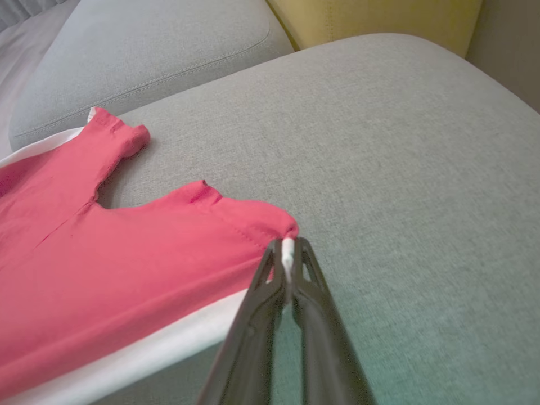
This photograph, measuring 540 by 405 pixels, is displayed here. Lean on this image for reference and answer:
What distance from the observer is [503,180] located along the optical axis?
7.31 inches

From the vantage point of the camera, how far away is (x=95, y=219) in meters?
0.22

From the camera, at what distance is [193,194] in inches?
8.35

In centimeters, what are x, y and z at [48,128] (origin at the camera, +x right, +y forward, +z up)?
(-37.6, 49.3, 12.5)

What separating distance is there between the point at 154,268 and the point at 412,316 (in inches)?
6.10

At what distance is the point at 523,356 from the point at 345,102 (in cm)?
23.1

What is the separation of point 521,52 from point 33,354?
70.7cm

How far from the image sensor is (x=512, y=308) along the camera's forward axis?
5.44 inches

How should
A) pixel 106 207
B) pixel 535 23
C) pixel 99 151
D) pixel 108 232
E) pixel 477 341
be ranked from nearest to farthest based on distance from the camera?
pixel 477 341 < pixel 108 232 < pixel 106 207 < pixel 99 151 < pixel 535 23

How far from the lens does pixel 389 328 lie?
0.474 feet

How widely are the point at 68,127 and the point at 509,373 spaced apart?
2.071 ft

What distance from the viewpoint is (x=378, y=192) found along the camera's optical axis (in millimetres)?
196

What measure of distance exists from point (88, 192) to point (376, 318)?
0.25 metres

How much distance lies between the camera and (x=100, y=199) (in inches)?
9.96

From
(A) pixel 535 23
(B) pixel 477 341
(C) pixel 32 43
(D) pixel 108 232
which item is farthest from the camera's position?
(C) pixel 32 43

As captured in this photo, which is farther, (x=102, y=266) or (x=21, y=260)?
(x=21, y=260)

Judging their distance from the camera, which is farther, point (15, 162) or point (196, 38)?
point (196, 38)

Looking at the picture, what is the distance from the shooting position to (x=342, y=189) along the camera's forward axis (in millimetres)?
203

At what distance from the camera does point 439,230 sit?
0.17 m

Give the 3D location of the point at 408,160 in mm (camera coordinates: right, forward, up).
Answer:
(106, 210, 33)

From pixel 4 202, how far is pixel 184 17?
458 mm

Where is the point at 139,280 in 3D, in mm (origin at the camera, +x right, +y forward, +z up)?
(-79, 168, -47)

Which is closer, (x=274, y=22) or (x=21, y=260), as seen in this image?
(x=21, y=260)
